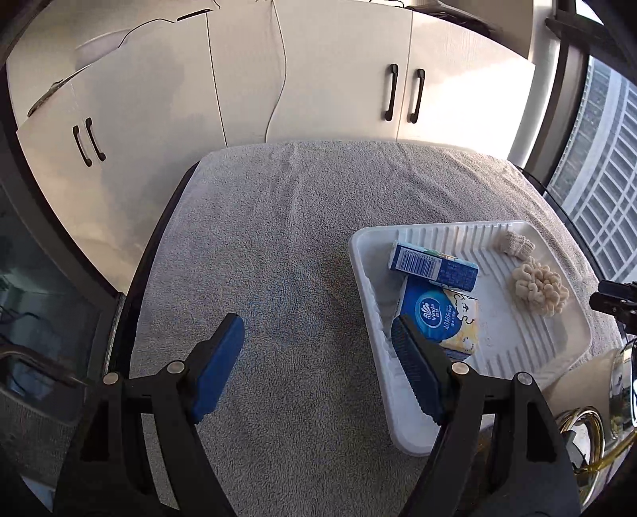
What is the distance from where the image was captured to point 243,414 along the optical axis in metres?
0.148

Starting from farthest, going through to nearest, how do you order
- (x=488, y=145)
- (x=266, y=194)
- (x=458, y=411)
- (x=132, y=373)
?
(x=488, y=145), (x=266, y=194), (x=132, y=373), (x=458, y=411)

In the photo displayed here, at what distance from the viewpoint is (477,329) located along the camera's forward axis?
0.161m

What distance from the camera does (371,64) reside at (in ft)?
1.175

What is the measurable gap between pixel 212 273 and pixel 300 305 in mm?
96

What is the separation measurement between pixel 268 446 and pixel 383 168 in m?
0.374

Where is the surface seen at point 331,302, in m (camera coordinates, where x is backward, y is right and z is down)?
(-0.211, 0.014, 0.041)

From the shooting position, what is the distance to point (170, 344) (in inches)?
7.06

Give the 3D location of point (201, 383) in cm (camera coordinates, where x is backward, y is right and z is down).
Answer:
(-6.4, -3.6, 4.1)

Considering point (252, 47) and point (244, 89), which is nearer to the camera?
point (252, 47)

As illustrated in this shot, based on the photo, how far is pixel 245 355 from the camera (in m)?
0.178

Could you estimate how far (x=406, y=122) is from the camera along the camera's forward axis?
460 mm

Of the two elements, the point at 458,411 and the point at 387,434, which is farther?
the point at 387,434

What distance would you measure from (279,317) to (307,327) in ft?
0.085

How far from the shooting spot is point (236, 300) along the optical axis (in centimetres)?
21.1

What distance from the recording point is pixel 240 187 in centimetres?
32.2

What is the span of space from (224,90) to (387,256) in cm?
43.2
